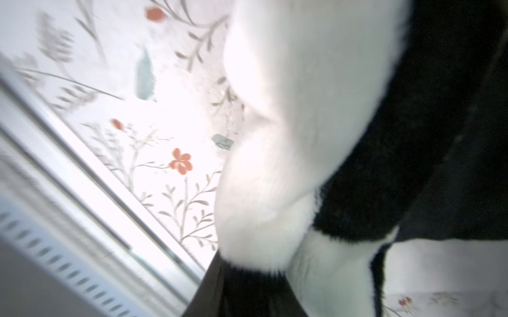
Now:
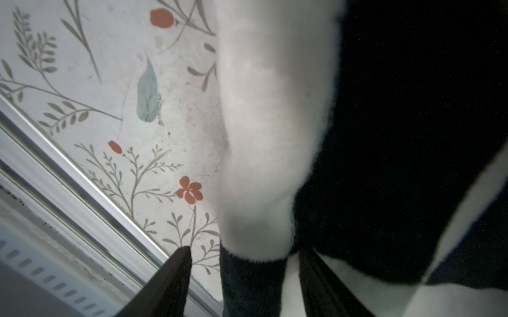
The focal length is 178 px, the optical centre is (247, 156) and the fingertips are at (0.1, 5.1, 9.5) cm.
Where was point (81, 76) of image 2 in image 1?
[91, 63]
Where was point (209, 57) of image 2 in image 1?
[192, 43]
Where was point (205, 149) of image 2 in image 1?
[192, 122]
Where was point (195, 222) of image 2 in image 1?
[187, 193]
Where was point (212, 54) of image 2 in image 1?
[194, 41]
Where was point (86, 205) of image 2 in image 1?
[92, 182]
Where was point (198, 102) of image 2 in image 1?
[185, 80]
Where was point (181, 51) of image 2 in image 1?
[170, 39]
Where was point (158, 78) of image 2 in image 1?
[152, 62]
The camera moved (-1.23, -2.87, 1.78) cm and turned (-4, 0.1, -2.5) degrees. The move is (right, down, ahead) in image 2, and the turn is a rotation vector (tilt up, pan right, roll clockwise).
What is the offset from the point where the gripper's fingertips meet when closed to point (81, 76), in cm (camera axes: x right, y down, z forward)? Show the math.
In image 1: (91, 63)
Lens distortion: small, but non-square pixels can throw off triangulation
Depth by eye ~ 9.2 cm
Right of the camera ~ -8.6 cm
Down from the camera ~ -3.9 cm
From the fingertips = (right, down, depth) - fingertips = (-8.6, -3.9, 9.2) - (0.1, 5.1, 9.5) = (-8.7, -9.0, -0.3) cm
Between the fingers? no
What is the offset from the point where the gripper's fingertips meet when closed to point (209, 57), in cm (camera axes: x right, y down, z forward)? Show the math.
In image 1: (192, 43)
Lens distortion: small, but non-square pixels can throw off triangulation
Depth by eye ~ 8.7 cm
Right of the camera ~ -1.9 cm
Down from the camera ~ -4.5 cm
From the fingertips = (right, down, depth) - fingertips = (-1.9, -4.5, 8.7) - (0.1, 5.1, 9.5) = (-2.0, -9.6, -0.8) cm
Between the fingers? no
